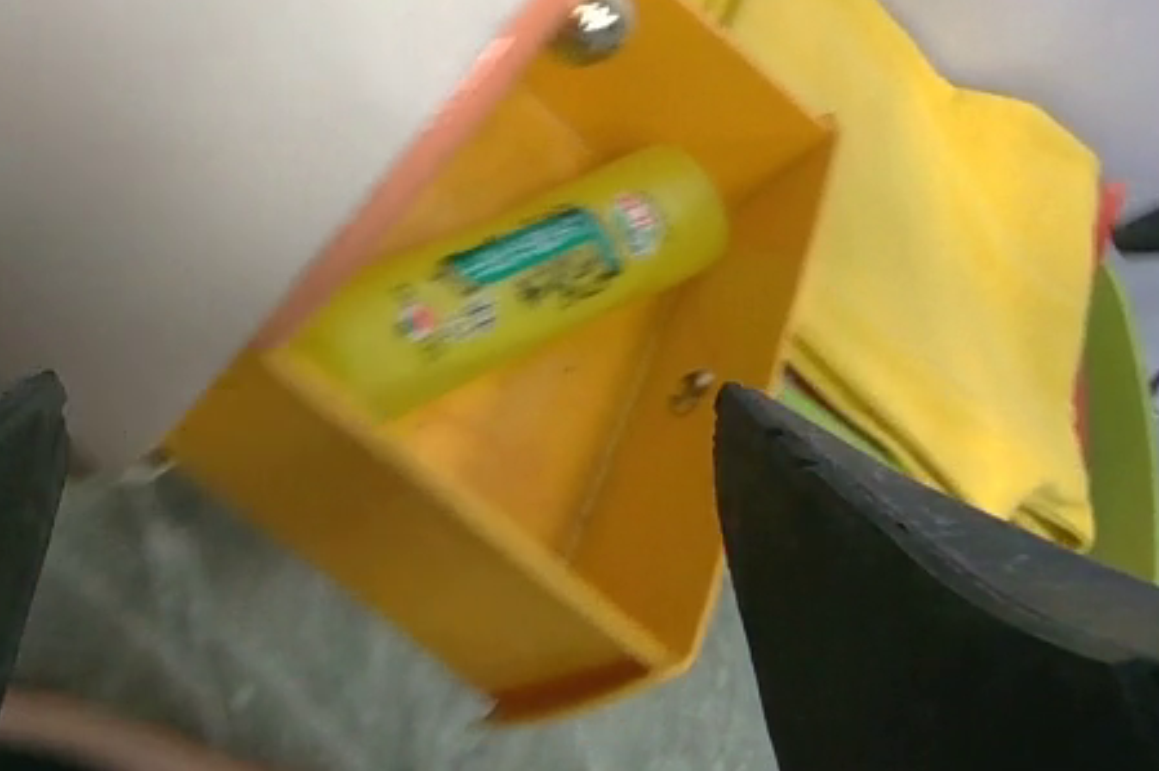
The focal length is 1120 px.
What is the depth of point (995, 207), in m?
0.587
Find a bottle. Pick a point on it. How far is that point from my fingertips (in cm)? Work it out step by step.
Where the fingertips would meet: pixel (384, 403), depth ≈ 14.9 cm
Bottle: pixel (468, 302), depth ≈ 31.4 cm
Ahead = object depth - fingertip depth = 31.4 - 14.9 = 16.5 cm
Right of the fingertips ≈ 1.7 cm
Down from the fingertips ≈ -0.9 cm
Total distance = √(ahead² + right² + down²) = √(16.5² + 1.7² + (-0.9)²) = 16.6 cm
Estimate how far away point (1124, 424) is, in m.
0.589
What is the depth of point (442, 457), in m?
0.326
